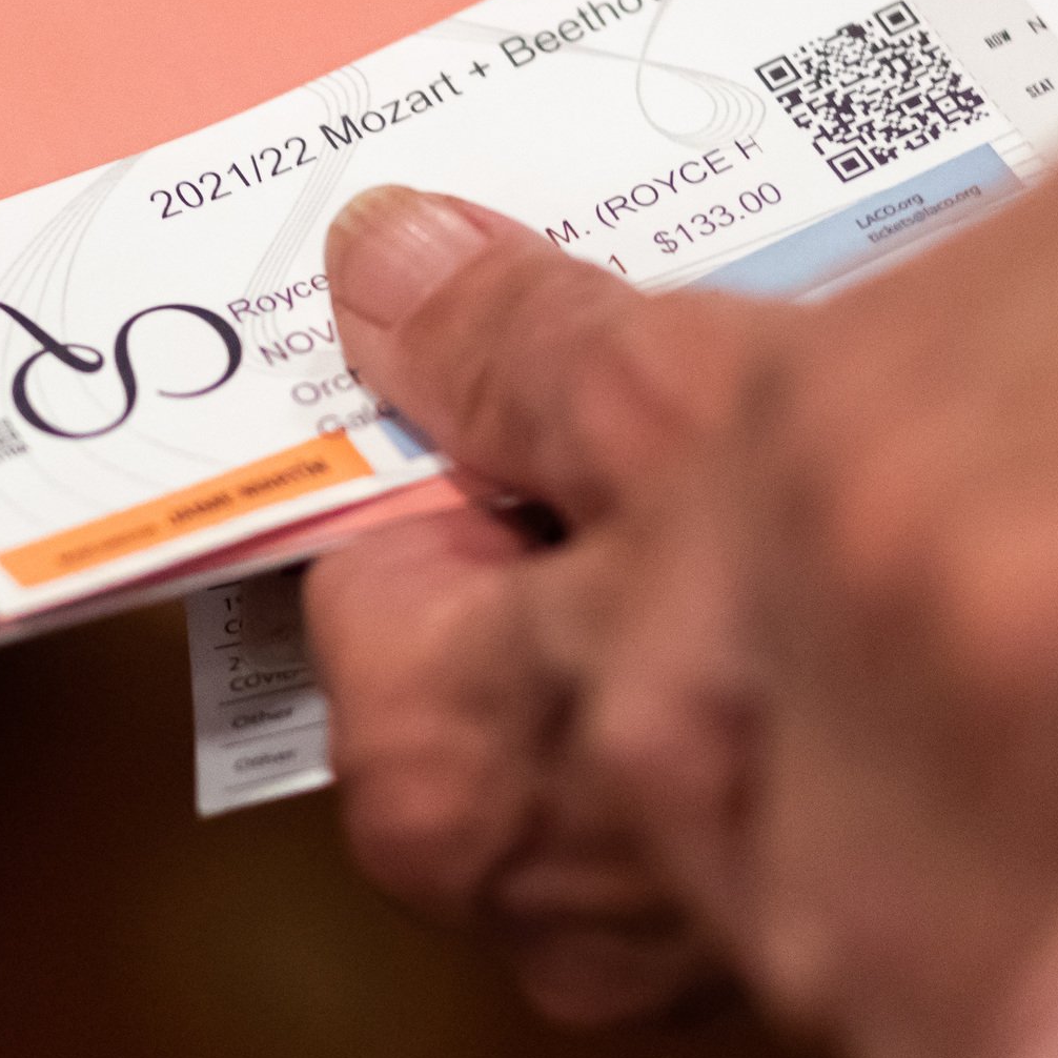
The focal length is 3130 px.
<question>So how far away from us is the salmon-colored brochure seen at (117, 16) in this picture?</question>
<answer>12.2 in</answer>
